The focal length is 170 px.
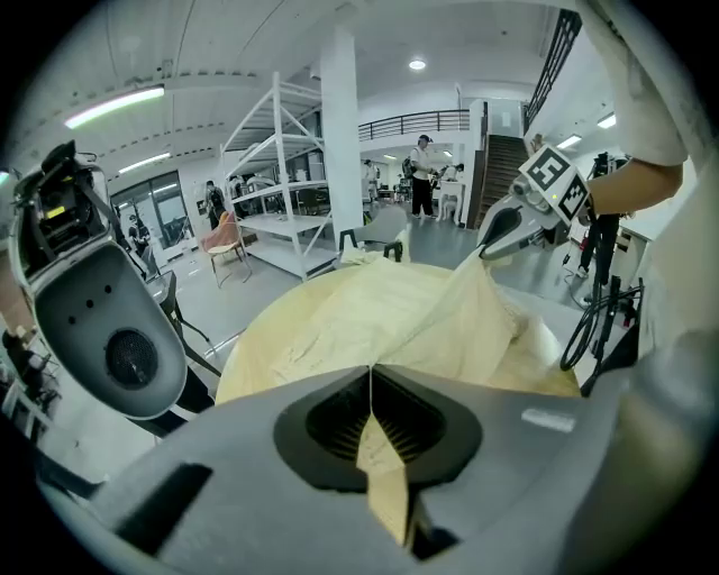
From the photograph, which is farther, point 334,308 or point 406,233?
point 406,233

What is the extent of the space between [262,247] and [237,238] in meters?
0.493

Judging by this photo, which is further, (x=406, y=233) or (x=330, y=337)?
(x=406, y=233)

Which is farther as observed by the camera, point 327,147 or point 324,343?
point 327,147

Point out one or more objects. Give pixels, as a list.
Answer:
- pants (383, 327)
- grey machine (102, 327)

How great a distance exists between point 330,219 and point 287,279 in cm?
91.4

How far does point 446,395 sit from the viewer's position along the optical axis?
0.212 feet

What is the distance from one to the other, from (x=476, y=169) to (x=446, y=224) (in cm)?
106.7

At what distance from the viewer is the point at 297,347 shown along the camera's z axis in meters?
0.246

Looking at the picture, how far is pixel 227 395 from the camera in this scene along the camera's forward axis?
0.579 ft

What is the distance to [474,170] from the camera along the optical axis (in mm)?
1998

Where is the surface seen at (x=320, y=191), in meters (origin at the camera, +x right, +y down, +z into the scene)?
(-0.581, -1.315, 2.130)

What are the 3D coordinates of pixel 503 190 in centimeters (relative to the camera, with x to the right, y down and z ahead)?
(280.7, -192.7, 254.3)

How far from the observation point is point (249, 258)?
2654 millimetres

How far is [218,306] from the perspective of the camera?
1570mm

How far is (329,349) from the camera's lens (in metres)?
0.240

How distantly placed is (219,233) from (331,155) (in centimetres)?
208.1

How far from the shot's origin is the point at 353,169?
55.46 inches
